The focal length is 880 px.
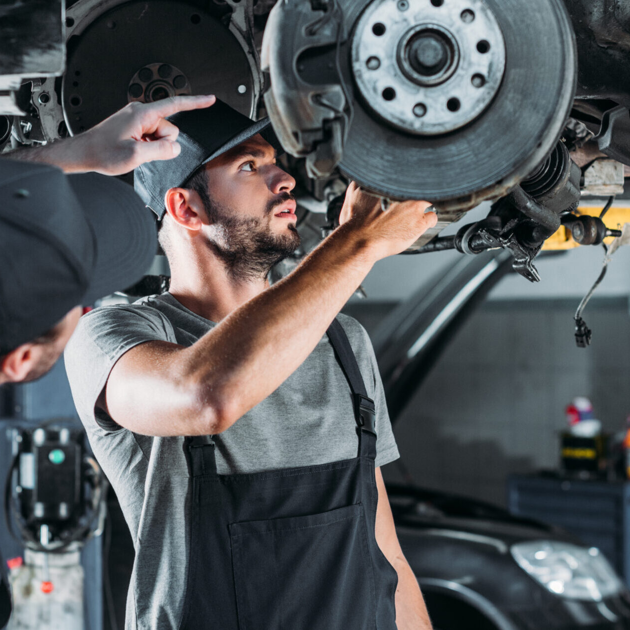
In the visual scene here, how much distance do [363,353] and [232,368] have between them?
0.51 m

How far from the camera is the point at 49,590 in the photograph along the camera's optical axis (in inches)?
101

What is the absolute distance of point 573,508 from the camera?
482 centimetres

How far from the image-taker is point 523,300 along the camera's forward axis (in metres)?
7.29

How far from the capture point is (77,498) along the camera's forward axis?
251 cm

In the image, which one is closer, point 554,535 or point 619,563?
point 554,535

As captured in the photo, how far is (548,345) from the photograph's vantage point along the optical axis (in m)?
7.07

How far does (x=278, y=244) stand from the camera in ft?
4.79

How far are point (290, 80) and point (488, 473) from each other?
6.80m

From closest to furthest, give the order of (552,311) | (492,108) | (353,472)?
(492,108) → (353,472) → (552,311)

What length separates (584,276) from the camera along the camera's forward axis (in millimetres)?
7021

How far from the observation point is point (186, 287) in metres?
1.48

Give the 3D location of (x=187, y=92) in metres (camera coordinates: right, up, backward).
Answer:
(-0.23, 0.40, -1.58)

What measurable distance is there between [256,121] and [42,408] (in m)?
1.45

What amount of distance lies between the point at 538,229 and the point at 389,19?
0.61m

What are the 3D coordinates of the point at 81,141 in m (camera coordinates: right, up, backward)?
(-0.28, 0.21, -1.07)

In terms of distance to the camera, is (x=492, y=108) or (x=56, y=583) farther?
(x=56, y=583)

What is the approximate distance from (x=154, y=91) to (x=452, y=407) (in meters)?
6.39

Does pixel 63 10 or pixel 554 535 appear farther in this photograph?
pixel 554 535

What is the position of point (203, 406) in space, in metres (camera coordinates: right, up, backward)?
(-0.13, -0.11, -1.03)

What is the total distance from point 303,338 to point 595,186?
1039 mm

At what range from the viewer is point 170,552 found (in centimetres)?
124

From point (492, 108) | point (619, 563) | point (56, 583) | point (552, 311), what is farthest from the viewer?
point (552, 311)
